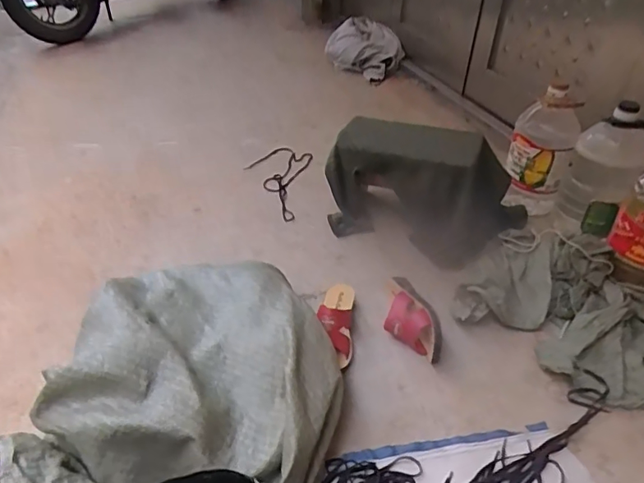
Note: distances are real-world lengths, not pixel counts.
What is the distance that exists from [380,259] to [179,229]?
1.938 feet

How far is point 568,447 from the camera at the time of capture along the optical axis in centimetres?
85.0

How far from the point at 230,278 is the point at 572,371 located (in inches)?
25.94

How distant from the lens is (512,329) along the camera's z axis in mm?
1040

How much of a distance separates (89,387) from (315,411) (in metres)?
0.34

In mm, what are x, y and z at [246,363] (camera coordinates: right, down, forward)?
(-130, 207, 833)

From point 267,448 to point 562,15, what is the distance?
4.827 feet

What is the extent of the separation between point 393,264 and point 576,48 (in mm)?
882

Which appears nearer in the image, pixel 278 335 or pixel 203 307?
pixel 278 335

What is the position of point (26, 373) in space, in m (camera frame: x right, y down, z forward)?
(-0.618, 0.276, 0.997)

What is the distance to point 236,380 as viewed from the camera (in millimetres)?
826

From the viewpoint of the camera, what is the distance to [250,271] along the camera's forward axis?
99.1cm

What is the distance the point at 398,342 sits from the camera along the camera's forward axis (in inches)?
40.61

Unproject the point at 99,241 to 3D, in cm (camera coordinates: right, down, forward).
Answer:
(-64.0, 0.1, 138.6)

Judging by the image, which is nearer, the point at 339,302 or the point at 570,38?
the point at 339,302

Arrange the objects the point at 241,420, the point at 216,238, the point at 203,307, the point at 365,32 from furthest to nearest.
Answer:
1. the point at 365,32
2. the point at 216,238
3. the point at 203,307
4. the point at 241,420

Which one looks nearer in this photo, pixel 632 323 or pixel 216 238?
pixel 632 323

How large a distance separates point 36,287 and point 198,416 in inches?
30.51

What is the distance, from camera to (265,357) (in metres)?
0.83

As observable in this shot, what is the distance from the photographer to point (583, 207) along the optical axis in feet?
4.15

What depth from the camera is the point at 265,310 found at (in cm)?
89.8

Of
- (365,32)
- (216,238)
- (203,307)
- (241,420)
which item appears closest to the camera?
(241,420)

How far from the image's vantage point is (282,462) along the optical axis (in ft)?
2.40
